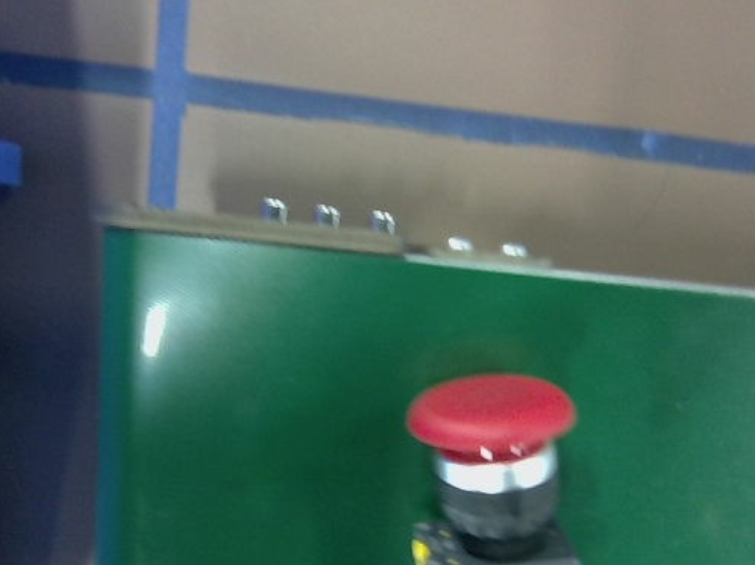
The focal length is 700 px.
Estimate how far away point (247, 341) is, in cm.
18.4
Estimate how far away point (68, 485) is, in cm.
25.8
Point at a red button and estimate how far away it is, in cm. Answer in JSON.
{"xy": [502, 414], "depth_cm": 18.1}
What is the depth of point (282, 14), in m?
0.23
